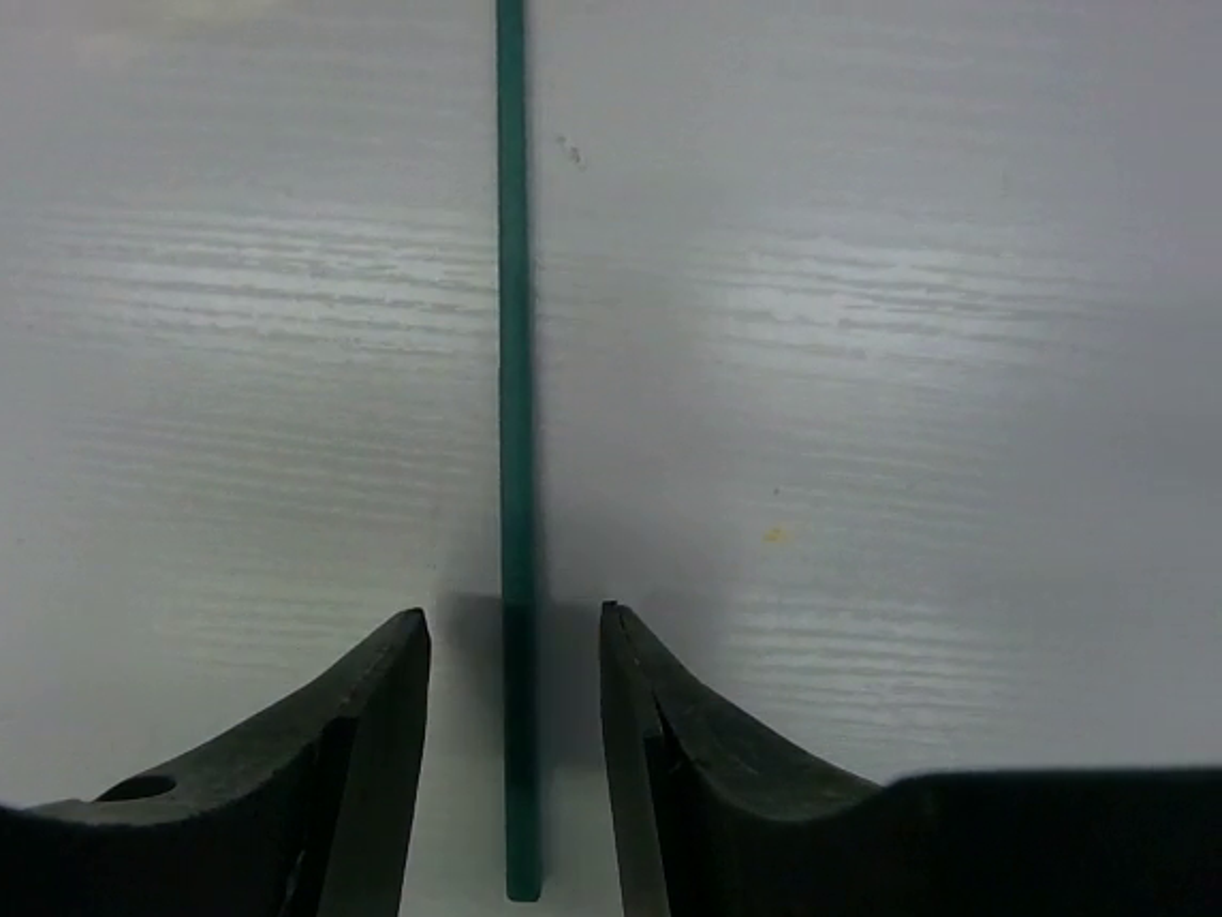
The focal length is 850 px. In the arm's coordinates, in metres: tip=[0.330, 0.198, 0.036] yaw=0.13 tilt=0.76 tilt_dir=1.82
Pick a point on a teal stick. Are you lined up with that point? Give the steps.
Teal stick: pixel (511, 90)
Where the gripper would land if lowered straight down: (520, 616)
Gap right in the image: about 0.001 m
Gap up in the image: about 0.092 m
Image right, in the arm's axes = (cos(yaw), sin(yaw)) = (cos(0.13), sin(0.13)) = (0.992, 0.130)
Image up, in the arm's axes = (-sin(yaw), cos(yaw)) = (-0.130, 0.992)
Move = gap right * image right + gap up * image up = 0.001 * (0.992, 0.130) + 0.092 * (-0.130, 0.992) = (-0.011, 0.091) m
New position = tip + move = (0.330, 0.198) + (-0.011, 0.091) = (0.319, 0.289) m
Distance to move = sqrt((-0.011)^2 + 0.091^2) = 0.092 m
Lined up (within 0.02 m)? 0.092 >= 0.02, so no
